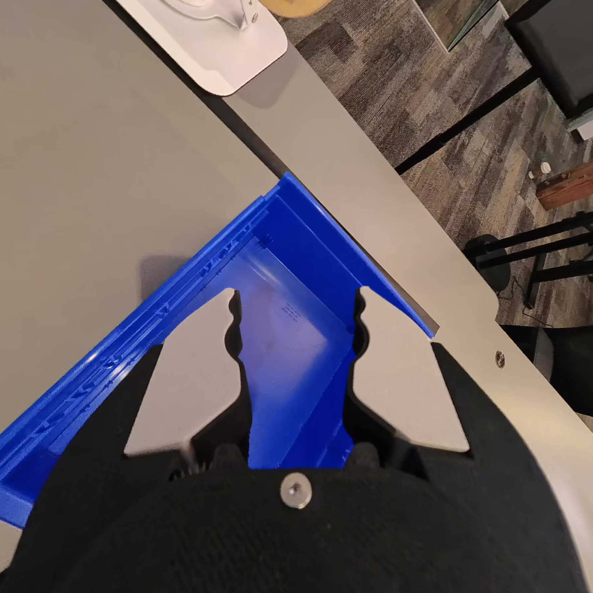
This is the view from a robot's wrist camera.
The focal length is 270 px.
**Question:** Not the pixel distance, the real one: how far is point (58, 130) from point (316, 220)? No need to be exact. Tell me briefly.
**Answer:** Approximately 24 cm.

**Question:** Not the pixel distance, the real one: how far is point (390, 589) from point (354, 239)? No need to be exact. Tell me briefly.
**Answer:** Approximately 37 cm.

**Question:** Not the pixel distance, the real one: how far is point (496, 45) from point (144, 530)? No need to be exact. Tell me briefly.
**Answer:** Approximately 364 cm.

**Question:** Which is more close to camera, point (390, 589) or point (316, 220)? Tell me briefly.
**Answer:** Going with point (390, 589).

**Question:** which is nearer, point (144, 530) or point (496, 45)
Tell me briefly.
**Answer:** Point (144, 530) is closest.

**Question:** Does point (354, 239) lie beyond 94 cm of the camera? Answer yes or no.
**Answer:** no

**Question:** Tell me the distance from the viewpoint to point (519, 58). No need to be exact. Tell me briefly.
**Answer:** About 253 cm from the camera.

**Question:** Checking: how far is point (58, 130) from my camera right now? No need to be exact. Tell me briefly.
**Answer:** Somewhere near 24 cm.

